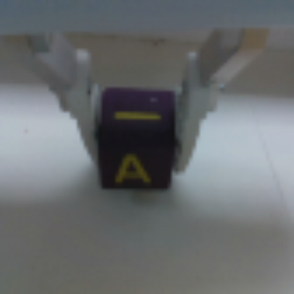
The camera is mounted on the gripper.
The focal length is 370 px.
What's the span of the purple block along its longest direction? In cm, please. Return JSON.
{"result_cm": 5}
